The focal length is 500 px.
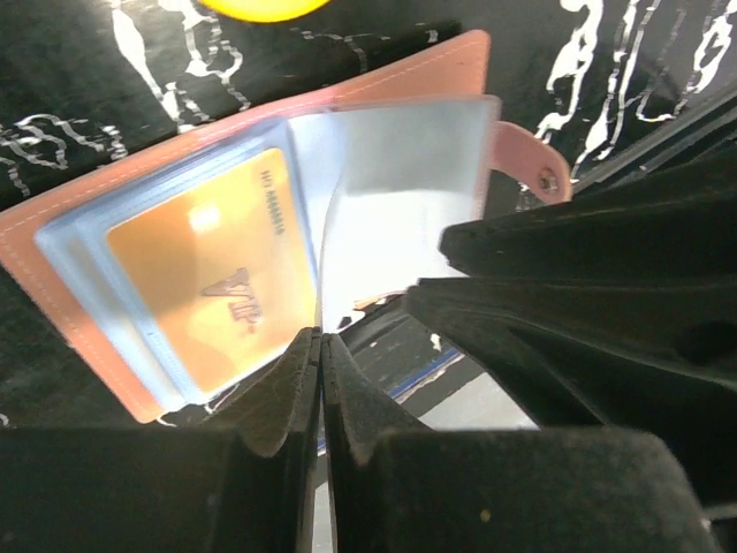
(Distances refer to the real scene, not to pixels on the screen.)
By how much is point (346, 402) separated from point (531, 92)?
6.60 inches

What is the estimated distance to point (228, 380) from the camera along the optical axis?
19.1cm

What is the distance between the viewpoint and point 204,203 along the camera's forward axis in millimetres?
141

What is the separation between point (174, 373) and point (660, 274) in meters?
0.150

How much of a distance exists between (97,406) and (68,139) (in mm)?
106

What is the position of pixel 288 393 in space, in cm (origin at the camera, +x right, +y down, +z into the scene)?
(-1.5, 2.2, 9.3)

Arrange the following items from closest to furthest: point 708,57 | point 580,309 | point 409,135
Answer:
1. point 580,309
2. point 409,135
3. point 708,57

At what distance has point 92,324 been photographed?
144mm

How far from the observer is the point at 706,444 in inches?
4.09

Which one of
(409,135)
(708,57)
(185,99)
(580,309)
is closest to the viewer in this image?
(580,309)

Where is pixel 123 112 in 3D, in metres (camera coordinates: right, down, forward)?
(-0.062, -0.041, 0.120)

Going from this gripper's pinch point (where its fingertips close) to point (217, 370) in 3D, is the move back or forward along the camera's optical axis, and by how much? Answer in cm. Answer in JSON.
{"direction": "forward", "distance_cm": 3.5}

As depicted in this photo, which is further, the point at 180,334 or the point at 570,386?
the point at 180,334

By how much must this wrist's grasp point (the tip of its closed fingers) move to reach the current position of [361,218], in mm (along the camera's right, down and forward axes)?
(12, -40, 27)

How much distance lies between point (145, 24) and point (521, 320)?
0.356 ft

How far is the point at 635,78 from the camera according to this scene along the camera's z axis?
0.244 meters

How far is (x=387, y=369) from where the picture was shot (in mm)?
298

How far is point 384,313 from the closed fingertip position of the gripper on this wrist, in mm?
109

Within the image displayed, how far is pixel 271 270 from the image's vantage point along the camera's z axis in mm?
171

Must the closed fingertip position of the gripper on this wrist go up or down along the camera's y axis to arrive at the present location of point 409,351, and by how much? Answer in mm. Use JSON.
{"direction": "down", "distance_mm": 26}

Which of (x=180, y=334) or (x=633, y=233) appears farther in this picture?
(x=180, y=334)

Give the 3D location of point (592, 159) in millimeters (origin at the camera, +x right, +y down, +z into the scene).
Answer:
(116, -61, 269)

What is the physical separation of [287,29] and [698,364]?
0.393 feet

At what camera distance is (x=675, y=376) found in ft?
0.326

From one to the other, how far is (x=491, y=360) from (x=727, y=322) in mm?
60

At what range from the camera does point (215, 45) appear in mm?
124

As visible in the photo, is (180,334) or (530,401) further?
(180,334)
